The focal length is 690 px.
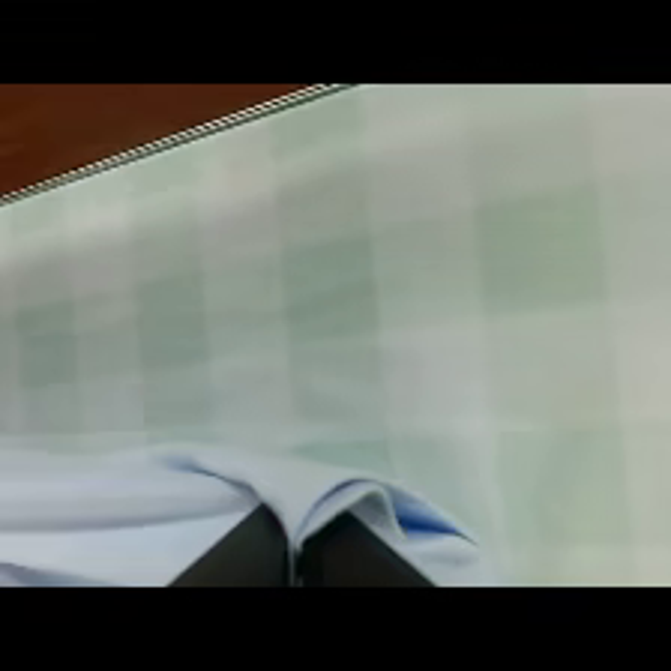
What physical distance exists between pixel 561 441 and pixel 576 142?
3.94 inches

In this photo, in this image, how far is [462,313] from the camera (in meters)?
0.25

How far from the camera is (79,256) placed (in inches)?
13.23

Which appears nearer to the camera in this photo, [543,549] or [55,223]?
[543,549]

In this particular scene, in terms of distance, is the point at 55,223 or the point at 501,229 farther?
the point at 55,223

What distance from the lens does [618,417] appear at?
224mm

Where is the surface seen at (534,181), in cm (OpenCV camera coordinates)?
(8.3, -6.5, 23.5)

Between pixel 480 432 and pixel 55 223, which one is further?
pixel 55 223

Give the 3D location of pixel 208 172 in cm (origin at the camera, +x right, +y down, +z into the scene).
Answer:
(-3.6, -8.7, 29.9)

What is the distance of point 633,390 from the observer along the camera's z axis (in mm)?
221

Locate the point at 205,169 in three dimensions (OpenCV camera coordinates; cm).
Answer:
(-3.8, -8.9, 30.0)

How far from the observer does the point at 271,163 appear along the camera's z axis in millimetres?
284

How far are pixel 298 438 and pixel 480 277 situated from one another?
0.315 ft

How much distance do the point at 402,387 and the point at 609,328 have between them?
74mm

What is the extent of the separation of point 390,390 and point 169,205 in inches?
5.25

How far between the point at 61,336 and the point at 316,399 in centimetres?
14.4

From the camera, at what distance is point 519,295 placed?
0.24 meters

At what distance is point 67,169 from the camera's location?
337 mm

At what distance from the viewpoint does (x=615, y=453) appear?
22.5 centimetres

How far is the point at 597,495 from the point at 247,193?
178 millimetres

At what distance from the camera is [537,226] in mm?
235
